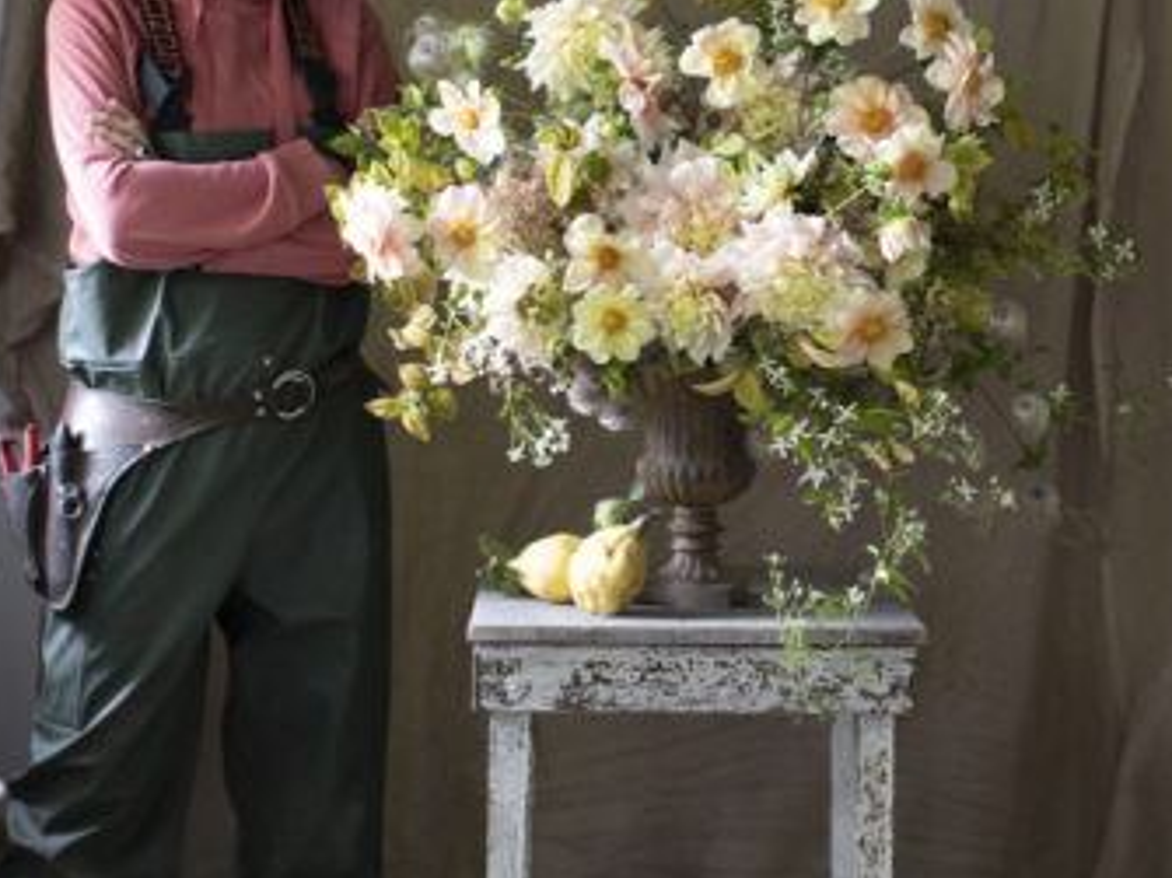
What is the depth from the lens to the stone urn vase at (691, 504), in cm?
252.7
